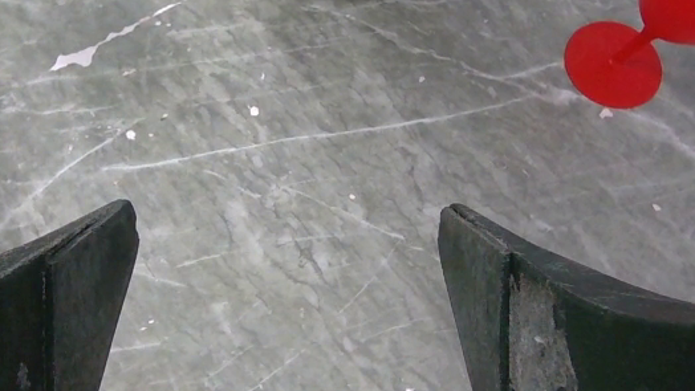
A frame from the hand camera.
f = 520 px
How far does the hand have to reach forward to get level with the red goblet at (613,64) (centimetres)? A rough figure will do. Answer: ~22 cm
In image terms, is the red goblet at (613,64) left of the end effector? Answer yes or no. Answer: no
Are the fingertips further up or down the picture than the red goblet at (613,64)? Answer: down
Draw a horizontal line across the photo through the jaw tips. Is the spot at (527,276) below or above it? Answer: below
